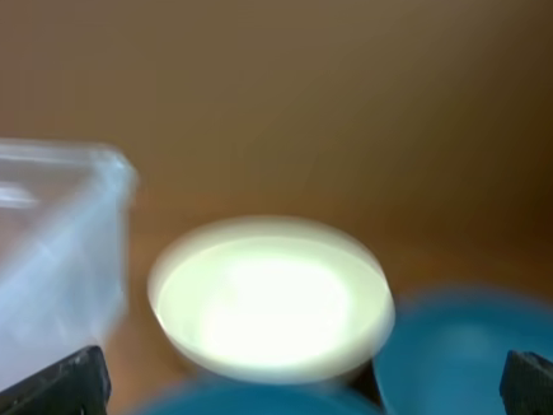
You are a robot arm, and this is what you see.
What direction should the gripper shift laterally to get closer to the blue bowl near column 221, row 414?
left
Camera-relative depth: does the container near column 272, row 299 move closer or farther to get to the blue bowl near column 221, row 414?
closer
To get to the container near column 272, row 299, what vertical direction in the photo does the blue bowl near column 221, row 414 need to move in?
up
